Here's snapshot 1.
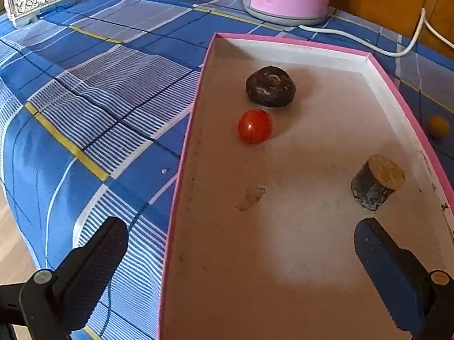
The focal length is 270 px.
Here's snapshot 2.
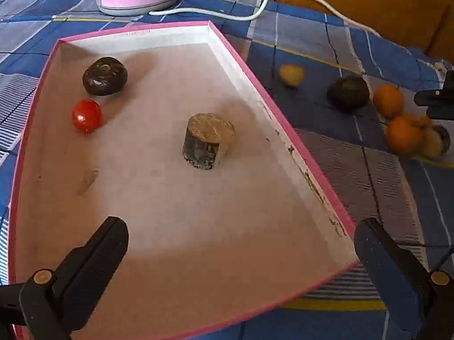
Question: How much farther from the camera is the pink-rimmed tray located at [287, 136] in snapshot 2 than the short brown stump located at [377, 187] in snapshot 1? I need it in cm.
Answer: 3.3 cm

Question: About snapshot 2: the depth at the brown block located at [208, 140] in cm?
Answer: Approx. 17.4 cm

